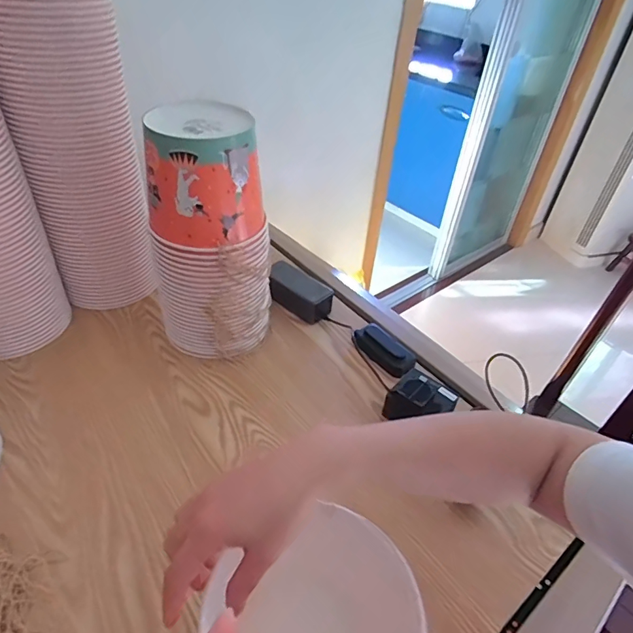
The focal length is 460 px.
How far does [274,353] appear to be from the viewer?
27.95 inches

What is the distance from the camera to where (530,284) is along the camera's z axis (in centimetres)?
230.2

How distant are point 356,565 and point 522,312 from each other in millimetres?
1920

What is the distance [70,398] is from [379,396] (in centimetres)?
42.2

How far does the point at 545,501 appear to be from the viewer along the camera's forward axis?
14.28 inches

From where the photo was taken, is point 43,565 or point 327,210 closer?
point 43,565

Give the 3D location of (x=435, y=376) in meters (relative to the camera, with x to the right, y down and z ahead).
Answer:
(0.185, 0.094, 0.712)

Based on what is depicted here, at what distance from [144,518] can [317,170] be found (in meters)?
1.197

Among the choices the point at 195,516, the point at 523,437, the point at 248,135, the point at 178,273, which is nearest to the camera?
the point at 195,516

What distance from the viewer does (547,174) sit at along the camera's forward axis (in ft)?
7.716

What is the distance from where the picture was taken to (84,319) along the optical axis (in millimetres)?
734

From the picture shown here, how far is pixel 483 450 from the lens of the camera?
36.7cm

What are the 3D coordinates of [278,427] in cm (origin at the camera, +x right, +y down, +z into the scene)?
(-5.1, 14.7, 60.6)

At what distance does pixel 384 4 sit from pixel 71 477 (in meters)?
1.310

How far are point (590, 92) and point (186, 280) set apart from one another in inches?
93.17

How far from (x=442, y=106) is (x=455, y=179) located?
344 millimetres

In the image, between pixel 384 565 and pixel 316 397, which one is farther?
pixel 316 397

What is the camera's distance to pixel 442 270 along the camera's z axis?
7.371ft

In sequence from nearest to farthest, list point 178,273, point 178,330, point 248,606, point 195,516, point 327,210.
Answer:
1. point 195,516
2. point 248,606
3. point 178,273
4. point 178,330
5. point 327,210

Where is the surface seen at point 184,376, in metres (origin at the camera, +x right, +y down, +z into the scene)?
(-0.191, 0.086, 0.661)

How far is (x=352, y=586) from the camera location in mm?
442

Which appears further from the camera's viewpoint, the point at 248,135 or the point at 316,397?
the point at 316,397

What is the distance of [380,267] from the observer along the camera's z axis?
87.24 inches
